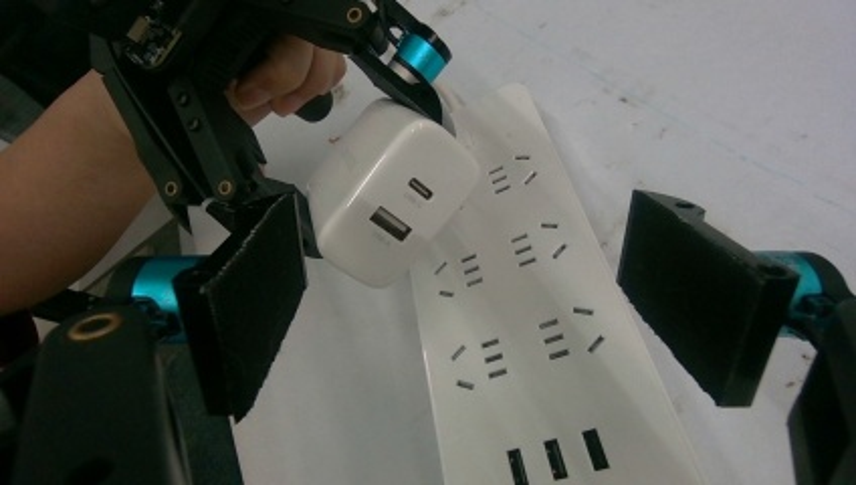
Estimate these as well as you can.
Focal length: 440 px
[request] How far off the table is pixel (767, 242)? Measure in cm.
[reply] roughly 0.0 centimeters
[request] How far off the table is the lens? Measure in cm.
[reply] roughly 20.1 centimeters
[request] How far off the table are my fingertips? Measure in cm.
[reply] roughly 10.7 centimeters
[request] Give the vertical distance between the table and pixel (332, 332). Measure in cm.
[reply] roughly 0.0 centimeters
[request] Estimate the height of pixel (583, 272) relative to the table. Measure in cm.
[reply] roughly 2.9 centimeters
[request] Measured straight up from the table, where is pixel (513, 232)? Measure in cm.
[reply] roughly 2.9 centimeters
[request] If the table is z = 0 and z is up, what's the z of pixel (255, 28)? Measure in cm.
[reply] roughly 13.7 centimeters
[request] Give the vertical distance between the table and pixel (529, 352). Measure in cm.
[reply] roughly 2.9 centimeters
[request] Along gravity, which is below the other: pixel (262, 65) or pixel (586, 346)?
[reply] pixel (586, 346)
